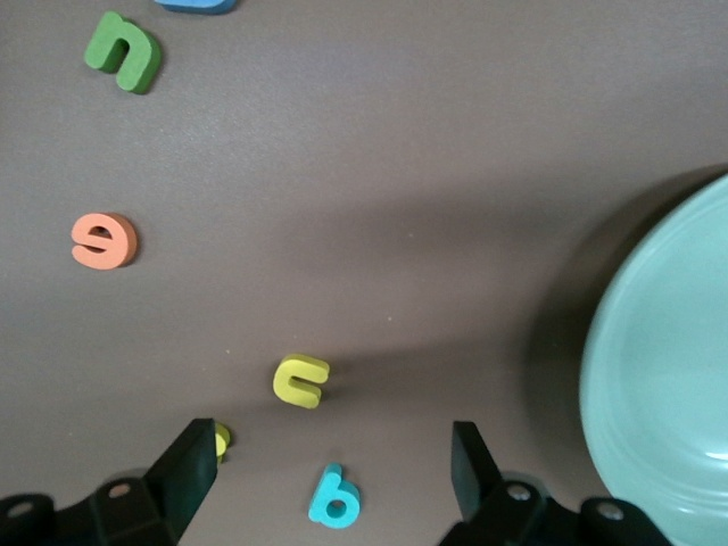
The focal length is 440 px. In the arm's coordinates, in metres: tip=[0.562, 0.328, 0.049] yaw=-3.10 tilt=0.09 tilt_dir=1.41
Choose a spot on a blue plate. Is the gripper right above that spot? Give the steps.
Blue plate: pixel (655, 353)
Going straight down, the gripper lands at: (345, 373)
Error right in the image ≈ 0.149 m
Error up in the image ≈ 0.012 m
Image right, in the arm's axes = (cos(yaw), sin(yaw)) = (cos(-3.10), sin(-3.10)) = (-0.999, -0.042)
Image up, in the arm's axes = (-sin(yaw), cos(yaw)) = (0.042, -0.999)
Move = error right * image right + error up * image up = 0.149 * (-0.999, -0.042) + 0.012 * (0.042, -0.999) = (-0.148, -0.018) m
New position = tip + move = (0.562, 0.328) + (-0.148, -0.018) = (0.414, 0.310) m
Length of the move = sqrt((-0.148)^2 + (-0.018)^2) = 0.149 m
Lined up (within 0.02 m)? 0.149 >= 0.02, so no
